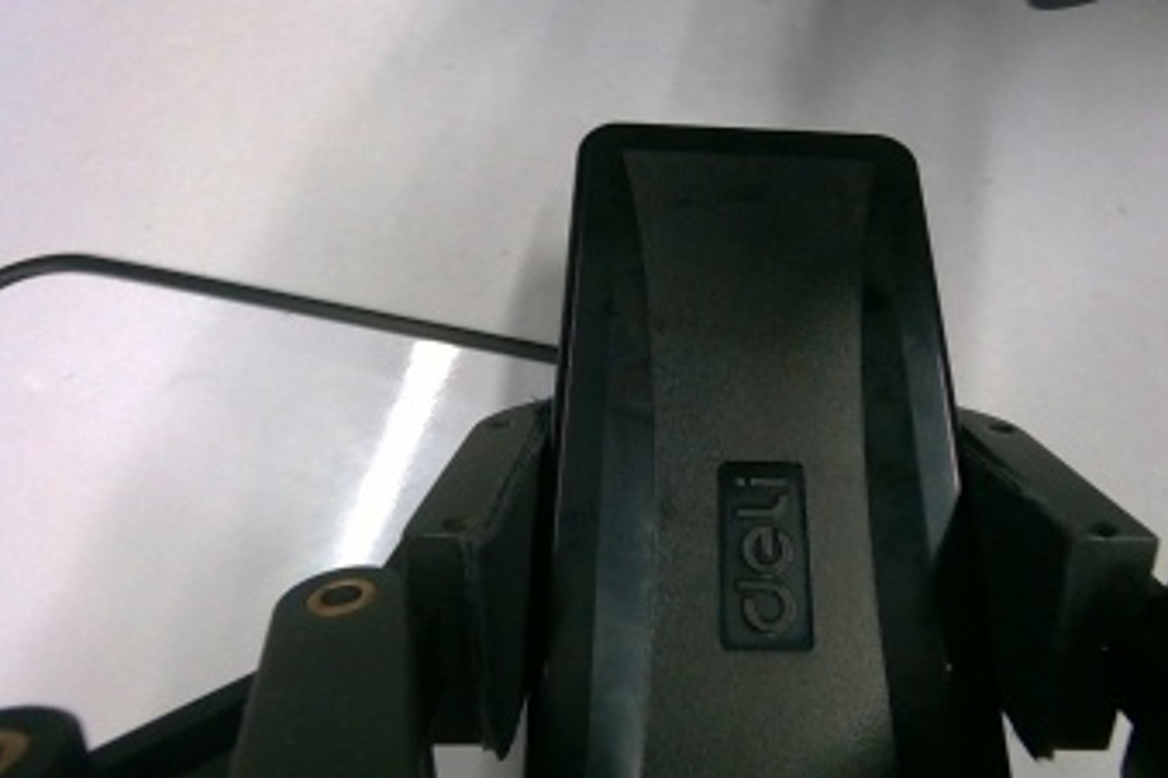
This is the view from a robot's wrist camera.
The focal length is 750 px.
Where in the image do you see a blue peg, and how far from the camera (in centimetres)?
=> not visible
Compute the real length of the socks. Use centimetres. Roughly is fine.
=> no socks in this image
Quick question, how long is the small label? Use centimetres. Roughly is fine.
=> approximately 2 centimeters
